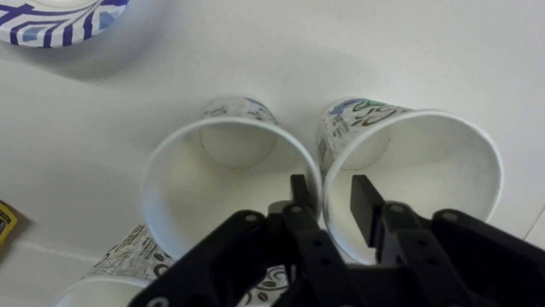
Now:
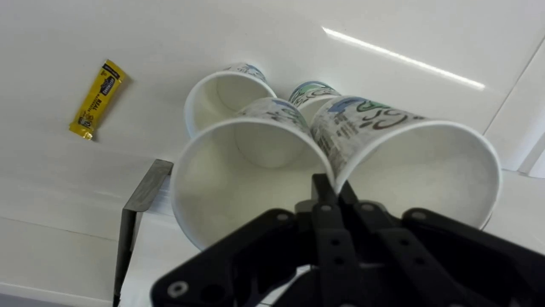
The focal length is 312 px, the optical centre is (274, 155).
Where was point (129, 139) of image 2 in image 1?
[32, 288]
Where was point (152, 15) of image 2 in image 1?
[51, 148]
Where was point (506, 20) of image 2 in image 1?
[518, 152]
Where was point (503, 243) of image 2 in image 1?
on the gripper
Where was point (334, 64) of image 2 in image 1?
hidden
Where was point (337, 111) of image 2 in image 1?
moved
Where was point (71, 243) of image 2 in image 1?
out of view
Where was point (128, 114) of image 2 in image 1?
[29, 260]
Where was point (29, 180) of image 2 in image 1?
out of view
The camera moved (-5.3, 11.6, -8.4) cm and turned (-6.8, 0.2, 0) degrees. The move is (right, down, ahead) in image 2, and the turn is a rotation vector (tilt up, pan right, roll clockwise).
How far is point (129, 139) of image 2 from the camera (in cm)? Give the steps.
Same point in image 1: (32, 288)
Lens distortion: small
Without the rotation = (32, 288) rotated by (6.8, -0.2, 0) degrees = (40, 246)
Disparity in y = 246 − 139 = 107 px
Pixels from centre = 246 − 155 = 91 px
Depth = (focal length × move down − pixels from centre × move ahead) / disparity = (312 × 11.6 − 91 × (-8.4)) / 107 = (3619.2 − (-764.4)) / 107 = 4383.6 / 107 = 41.0 cm
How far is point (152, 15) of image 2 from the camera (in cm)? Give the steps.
Same point in image 1: (51, 148)
Lens distortion: small
Without the rotation = (51, 148) rotated by (6.8, -0.2, 0) degrees = (47, 111)
Disparity in x = 47 − 152 = -105 px
Pixels from centre = 47 − 274 = -227 px
Depth = (focal length × move right − pixels from centre × move ahead) / disparity = (312 × (-5.3) − (-227) × (-8.4)) / (-105) = (-1653.6 − 1906.8) / (-105) = -3560.4 / (-105) = 33.9 cm
